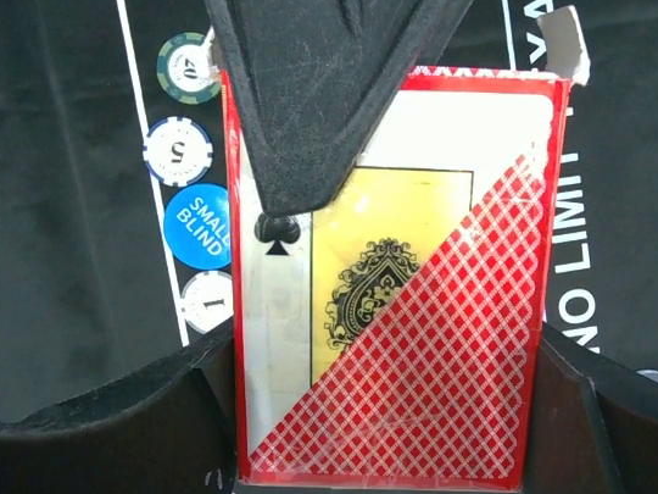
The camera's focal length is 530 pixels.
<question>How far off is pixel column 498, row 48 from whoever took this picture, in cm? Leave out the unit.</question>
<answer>29.7</answer>
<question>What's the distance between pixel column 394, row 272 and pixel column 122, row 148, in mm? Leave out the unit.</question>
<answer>264</answer>
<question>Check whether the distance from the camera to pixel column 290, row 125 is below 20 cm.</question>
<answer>Yes</answer>
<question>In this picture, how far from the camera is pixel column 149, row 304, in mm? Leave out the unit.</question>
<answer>331</answer>
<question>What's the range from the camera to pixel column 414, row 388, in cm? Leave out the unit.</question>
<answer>10.6</answer>
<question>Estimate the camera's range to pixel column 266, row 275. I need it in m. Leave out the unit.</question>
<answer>0.107</answer>
